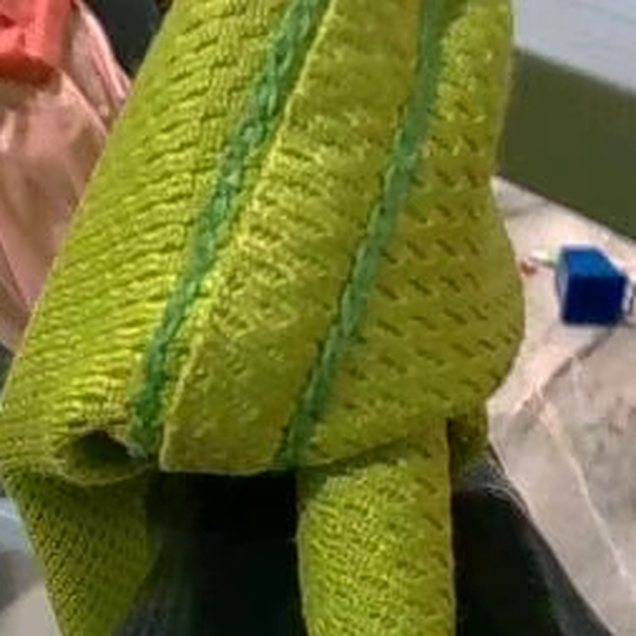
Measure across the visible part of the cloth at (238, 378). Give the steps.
True span ≈ 3.3 cm
Edges: (18, 357), (483, 402)
Span in the image = √((483 − 18)² + (402 − 357)²) = 467 px
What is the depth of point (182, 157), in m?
0.063
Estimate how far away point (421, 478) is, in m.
0.062
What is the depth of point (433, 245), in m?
0.062
